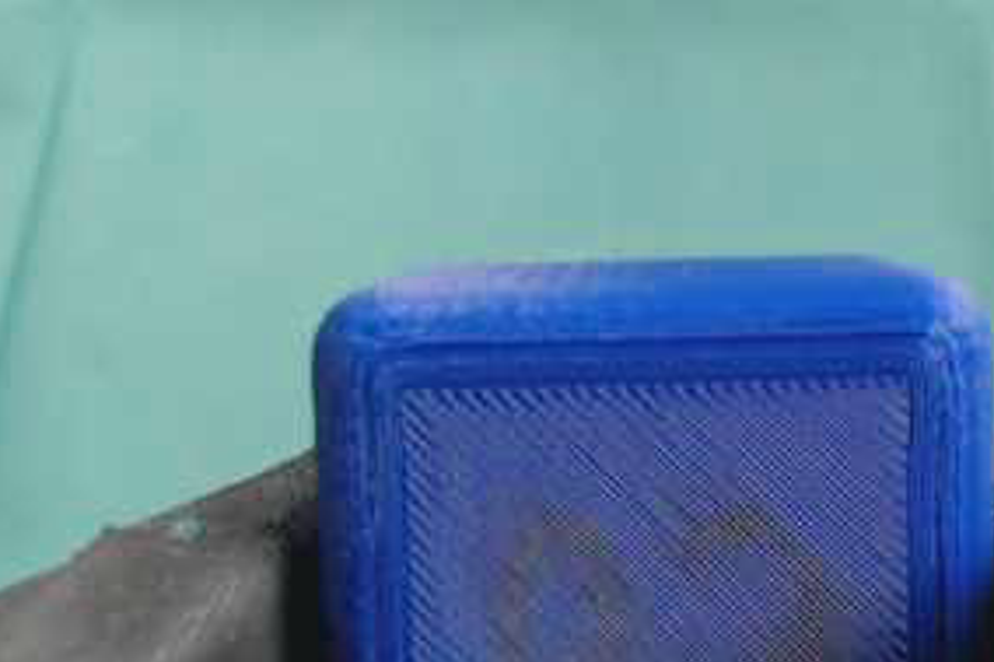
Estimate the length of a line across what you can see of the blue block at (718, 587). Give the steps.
True size ≈ 4.2 cm
Edge pixels: (326, 600), (991, 579)
Size in pixels = sqrt((991 - 326)^2 + (600 - 579)^2) = 665 px
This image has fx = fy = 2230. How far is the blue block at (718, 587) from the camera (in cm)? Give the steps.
Distance from the camera = focal length * true size / size in pixels = 2230 * 4.2 / 665 = 14.1 cm
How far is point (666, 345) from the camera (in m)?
0.139
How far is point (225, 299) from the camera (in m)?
0.537
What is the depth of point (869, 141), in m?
0.574
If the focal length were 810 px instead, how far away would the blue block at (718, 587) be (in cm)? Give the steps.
Distance from the camera = focal length * true size / size in pixels = 810 * 4.2 / 665 = 5.1 cm
